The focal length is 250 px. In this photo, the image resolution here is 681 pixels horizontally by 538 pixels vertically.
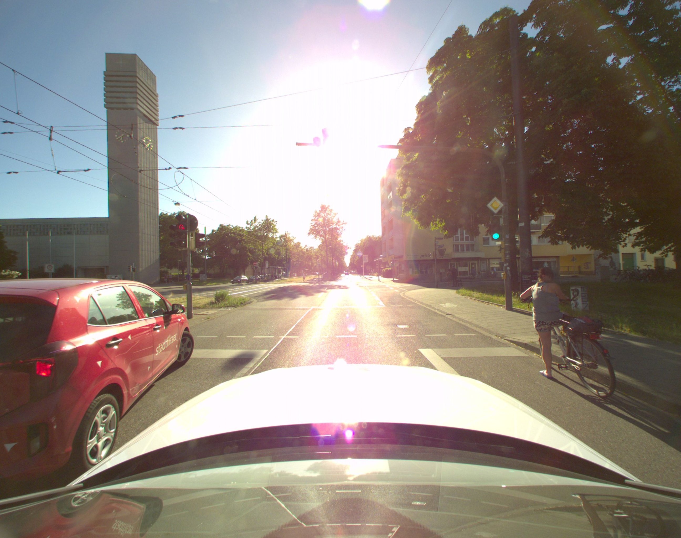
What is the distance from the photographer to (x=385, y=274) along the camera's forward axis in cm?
5026

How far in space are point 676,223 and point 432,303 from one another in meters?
11.1

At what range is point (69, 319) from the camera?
185cm

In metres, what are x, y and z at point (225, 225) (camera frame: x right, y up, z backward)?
(-37.33, 12.88, -79.41)

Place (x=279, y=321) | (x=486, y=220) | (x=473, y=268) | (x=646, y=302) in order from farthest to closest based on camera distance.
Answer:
(x=473, y=268), (x=486, y=220), (x=646, y=302), (x=279, y=321)

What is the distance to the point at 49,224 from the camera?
56.7m

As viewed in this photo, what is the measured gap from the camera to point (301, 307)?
11.0 metres

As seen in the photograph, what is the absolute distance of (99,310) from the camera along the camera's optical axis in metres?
2.25

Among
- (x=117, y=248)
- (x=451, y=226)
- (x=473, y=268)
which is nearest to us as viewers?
(x=451, y=226)

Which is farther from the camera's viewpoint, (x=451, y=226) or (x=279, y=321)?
(x=451, y=226)

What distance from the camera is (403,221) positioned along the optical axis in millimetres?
39556

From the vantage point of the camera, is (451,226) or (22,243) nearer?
(451,226)

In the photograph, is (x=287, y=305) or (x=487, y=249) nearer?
(x=287, y=305)

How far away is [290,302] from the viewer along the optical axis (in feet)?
41.5

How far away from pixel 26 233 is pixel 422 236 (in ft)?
277

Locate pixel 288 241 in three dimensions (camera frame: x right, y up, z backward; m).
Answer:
(-13.88, 6.20, -61.93)

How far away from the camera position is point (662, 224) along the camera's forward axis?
11.8m

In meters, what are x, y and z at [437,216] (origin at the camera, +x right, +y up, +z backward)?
(4.18, 2.28, -11.62)

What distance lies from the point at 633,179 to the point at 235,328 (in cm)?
1387

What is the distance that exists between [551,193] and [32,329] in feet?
42.3

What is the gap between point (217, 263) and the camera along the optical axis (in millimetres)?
77036

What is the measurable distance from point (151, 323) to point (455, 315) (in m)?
8.07

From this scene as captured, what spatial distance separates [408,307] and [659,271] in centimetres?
2169
